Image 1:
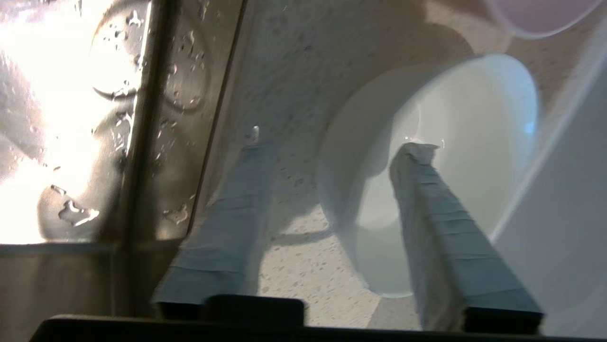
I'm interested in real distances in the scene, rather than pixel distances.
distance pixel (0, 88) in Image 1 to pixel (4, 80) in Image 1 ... 7 millimetres.
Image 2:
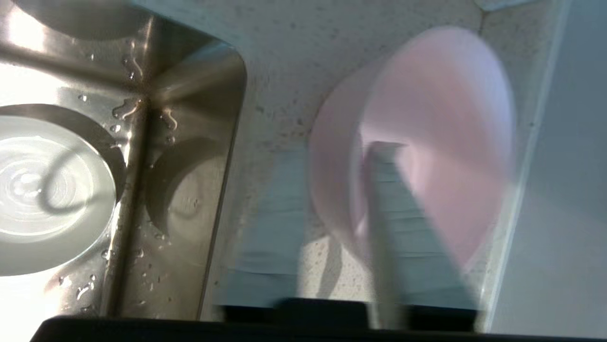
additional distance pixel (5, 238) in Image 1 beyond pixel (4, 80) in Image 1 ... 41 millimetres.
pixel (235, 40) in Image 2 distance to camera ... 152 millimetres.
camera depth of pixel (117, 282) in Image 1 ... 314 millimetres.
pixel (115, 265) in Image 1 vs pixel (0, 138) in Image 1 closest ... Pixel (0, 138) in Image 1.
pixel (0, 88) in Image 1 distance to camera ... 254 millimetres.
